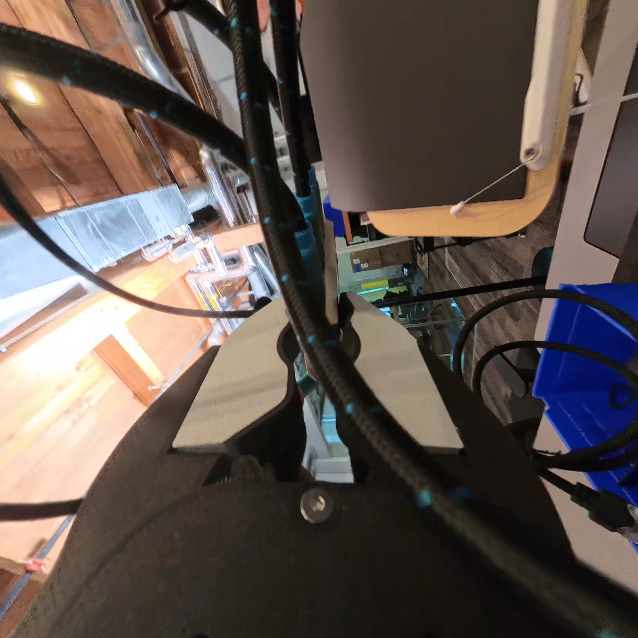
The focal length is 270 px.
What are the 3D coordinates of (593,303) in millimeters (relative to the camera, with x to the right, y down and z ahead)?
(293, -17, 286)

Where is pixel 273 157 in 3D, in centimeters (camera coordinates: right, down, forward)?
(-1.1, -3.8, 6.2)

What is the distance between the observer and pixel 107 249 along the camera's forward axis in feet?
5.345

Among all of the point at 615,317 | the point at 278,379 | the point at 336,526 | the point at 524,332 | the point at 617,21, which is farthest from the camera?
the point at 524,332

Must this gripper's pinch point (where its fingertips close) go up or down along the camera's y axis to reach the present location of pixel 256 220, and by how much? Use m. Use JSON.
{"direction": "up", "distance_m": 1.440}

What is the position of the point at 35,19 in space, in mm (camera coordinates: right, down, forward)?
(-2185, -2310, 2064)

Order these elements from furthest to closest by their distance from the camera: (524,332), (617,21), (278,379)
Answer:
1. (524,332)
2. (617,21)
3. (278,379)

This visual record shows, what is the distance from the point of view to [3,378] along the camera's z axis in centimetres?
130.9

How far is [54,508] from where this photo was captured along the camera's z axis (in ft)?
0.638

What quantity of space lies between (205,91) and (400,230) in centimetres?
447.6

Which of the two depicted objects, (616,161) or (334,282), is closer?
(334,282)

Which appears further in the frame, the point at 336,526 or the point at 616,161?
the point at 616,161

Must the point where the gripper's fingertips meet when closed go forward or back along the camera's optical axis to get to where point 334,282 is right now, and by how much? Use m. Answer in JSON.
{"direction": "back", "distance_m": 0.029}

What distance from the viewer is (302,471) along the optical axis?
11.4 cm

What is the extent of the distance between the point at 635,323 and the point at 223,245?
10.017ft

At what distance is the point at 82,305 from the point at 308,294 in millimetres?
2354

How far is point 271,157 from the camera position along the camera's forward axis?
0.062 meters

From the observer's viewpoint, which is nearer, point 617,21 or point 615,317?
point 615,317

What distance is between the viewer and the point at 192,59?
10.489 feet

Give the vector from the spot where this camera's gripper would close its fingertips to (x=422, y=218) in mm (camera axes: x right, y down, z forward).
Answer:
(136, -123, 211)

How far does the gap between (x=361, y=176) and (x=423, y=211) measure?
12.5cm

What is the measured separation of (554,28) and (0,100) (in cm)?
324.8

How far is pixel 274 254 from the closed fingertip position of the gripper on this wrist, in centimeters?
8.3

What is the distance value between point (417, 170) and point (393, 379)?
1.091 feet

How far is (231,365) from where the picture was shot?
8.5 cm

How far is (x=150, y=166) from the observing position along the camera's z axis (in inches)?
105.55

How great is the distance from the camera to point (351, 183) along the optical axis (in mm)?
442
